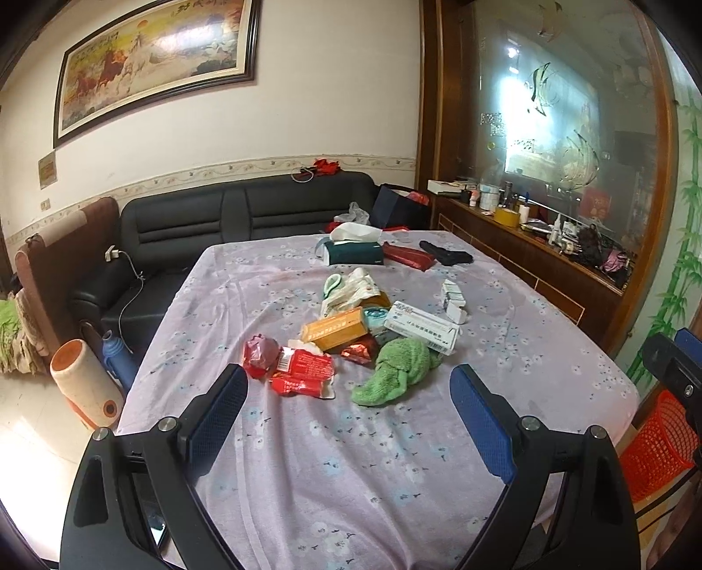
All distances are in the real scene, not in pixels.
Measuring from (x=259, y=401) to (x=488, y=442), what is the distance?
12.58 inches

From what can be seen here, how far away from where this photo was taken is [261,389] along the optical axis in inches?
13.55

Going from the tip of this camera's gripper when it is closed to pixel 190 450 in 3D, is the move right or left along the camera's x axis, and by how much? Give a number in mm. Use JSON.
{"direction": "left", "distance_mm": 46}

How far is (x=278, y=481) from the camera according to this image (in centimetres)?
22.7

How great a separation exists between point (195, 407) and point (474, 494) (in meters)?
0.296

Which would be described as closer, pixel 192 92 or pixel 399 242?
pixel 399 242

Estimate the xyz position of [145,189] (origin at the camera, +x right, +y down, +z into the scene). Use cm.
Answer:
(-149.6, -75.2, 144.9)

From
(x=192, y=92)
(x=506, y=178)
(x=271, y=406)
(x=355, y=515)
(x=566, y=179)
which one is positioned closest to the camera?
(x=355, y=515)

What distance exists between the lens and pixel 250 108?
1.391m

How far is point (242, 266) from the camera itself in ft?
2.214

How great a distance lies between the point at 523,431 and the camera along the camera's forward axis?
62 millimetres

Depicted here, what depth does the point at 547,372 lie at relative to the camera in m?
0.363

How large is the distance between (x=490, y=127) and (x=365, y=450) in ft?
4.661

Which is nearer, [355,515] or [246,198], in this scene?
[355,515]

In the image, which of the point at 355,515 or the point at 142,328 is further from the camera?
the point at 142,328

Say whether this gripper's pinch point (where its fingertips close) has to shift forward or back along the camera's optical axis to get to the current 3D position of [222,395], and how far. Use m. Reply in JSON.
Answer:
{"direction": "back", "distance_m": 0.045}

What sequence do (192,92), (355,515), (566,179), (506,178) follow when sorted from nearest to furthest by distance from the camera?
(355,515)
(566,179)
(506,178)
(192,92)

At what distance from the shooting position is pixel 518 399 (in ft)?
1.061

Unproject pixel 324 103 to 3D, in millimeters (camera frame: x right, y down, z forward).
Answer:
(-168, -1268, 1486)

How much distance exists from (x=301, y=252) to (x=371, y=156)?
133.9cm

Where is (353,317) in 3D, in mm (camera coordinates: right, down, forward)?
(6, 39, 404)

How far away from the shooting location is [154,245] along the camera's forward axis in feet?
4.539

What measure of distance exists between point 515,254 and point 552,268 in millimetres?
175

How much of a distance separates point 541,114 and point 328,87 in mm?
1344

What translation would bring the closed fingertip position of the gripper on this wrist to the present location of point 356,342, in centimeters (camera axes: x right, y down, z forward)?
(1.2, 4.3, 27.4)

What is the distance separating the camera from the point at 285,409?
31.8 centimetres

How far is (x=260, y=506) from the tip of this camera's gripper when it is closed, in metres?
0.216
